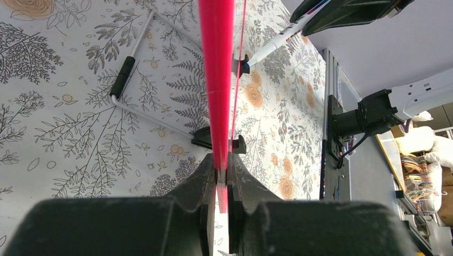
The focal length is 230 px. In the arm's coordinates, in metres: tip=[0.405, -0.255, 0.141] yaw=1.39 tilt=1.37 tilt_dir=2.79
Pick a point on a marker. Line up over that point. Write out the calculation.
Marker: at (293, 29)
Spot straight below the gripper: (146, 187)
Offset right in the picture ≈ 0.046 m
Offset up in the picture ≈ 0.118 m
Picture right, in the arm's axes = (cos(yaw), sin(yaw)) = (cos(1.39), sin(1.39)) = (0.180, 0.984)
Picture up, in the arm's axes = (-sin(yaw), cos(yaw)) = (-0.984, 0.180)
Move = offset right · picture right + offset up · picture up = 0.046 · (0.180, 0.984) + 0.118 · (-0.984, 0.180) = (-0.108, 0.067) m
Goal = tip + move = (0.405, -0.255) + (-0.108, 0.067) = (0.297, -0.188) m
Length of the move = √((-0.108)² + 0.067²) = 0.127 m
Lined up before the move (within 0.02 m)? 0.127 ≥ 0.02, so no
